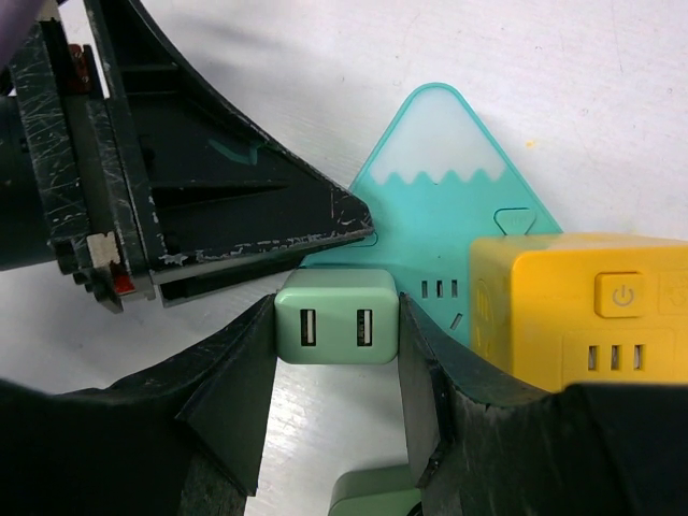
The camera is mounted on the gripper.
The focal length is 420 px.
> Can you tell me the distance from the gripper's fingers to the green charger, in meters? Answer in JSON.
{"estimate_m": 0.016}
